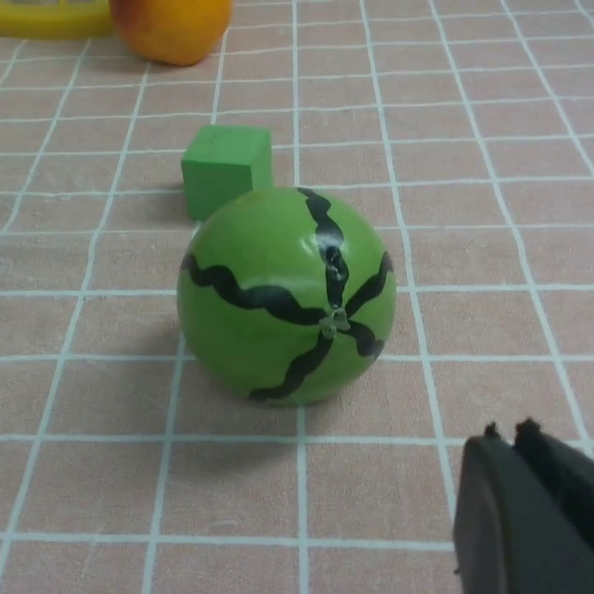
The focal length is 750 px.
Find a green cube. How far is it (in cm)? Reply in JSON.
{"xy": [228, 172], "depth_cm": 33.7}
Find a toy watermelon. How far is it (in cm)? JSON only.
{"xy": [286, 277], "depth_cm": 22.5}
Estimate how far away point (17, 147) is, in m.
0.428
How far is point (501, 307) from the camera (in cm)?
30.0
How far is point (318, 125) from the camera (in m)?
0.416
